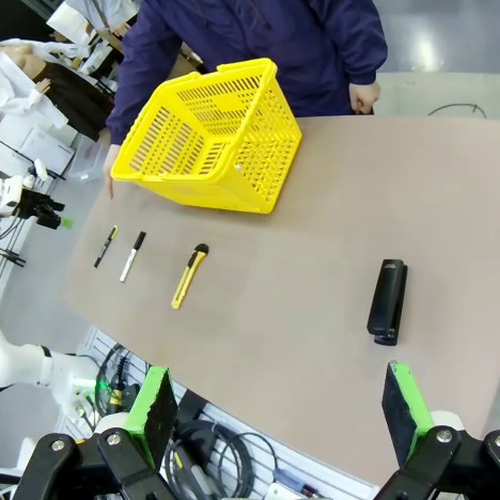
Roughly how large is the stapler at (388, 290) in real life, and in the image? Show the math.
Actual size ≈ 12.2 cm
Endpoints: (380, 344), (394, 259)
Size in the image = √((394 - 380)² + (344 - 259)²) = 86 px
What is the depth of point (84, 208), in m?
3.158
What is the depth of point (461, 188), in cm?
54.9
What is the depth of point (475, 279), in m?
0.490
